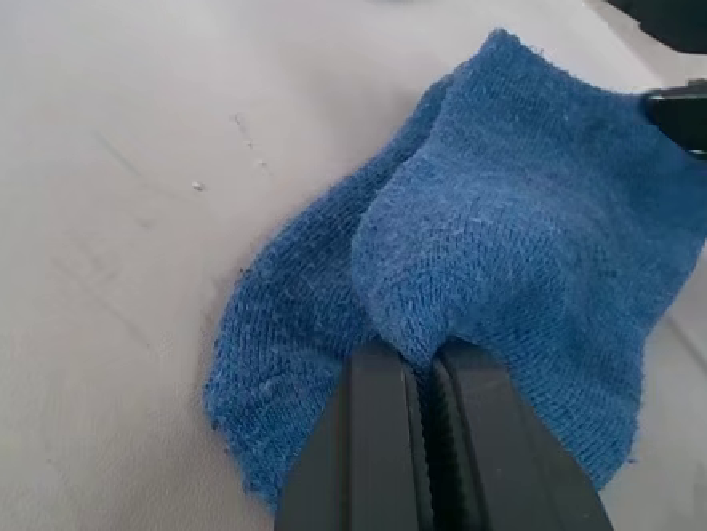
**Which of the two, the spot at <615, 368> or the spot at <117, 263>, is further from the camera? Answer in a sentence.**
I think the spot at <615, 368>.

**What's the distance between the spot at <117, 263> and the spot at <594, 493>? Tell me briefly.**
8.8 centimeters or so.

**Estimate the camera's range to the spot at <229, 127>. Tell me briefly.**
Somewhere near 15.3 centimeters.

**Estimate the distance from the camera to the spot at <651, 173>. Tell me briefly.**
18.4 centimeters.

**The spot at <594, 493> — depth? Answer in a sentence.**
It's about 6.4 centimeters away.

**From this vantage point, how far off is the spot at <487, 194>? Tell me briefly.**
About 13.3 centimeters.

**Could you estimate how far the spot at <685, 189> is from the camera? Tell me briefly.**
Roughly 18.4 centimeters from the viewpoint.

